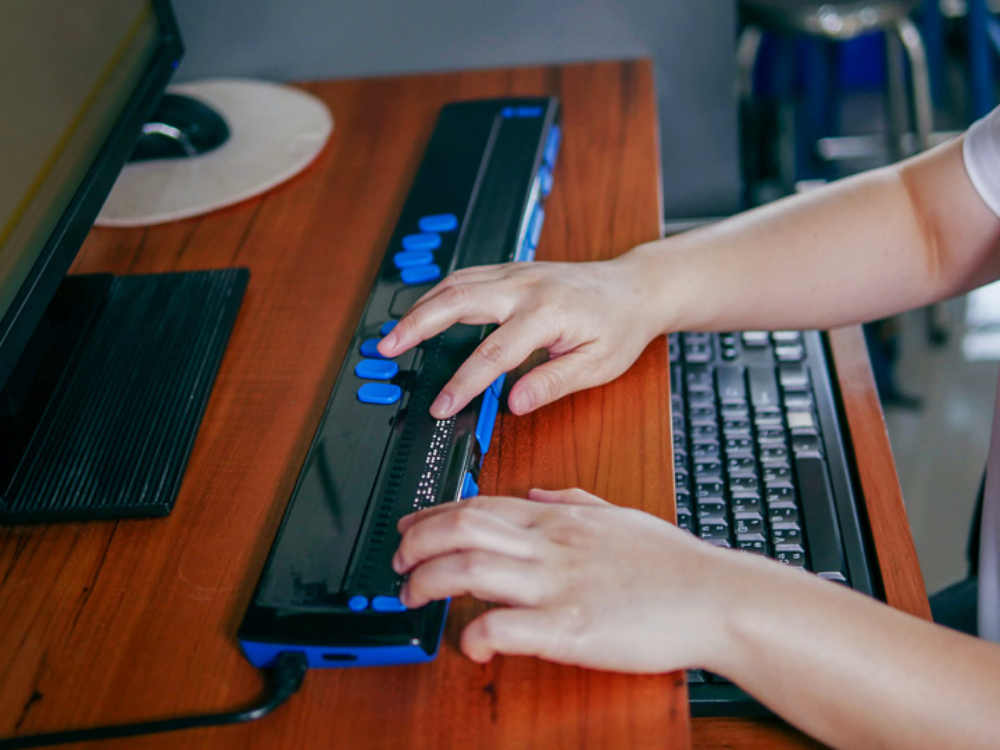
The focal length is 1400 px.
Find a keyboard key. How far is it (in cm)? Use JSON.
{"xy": [820, 518], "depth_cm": 91.9}
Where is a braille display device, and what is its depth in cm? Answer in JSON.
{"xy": [393, 403], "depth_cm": 87.2}
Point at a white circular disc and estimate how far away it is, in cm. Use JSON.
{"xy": [231, 165], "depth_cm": 117.9}
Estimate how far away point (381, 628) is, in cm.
75.1
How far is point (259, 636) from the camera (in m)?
0.758
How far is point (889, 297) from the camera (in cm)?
100.6
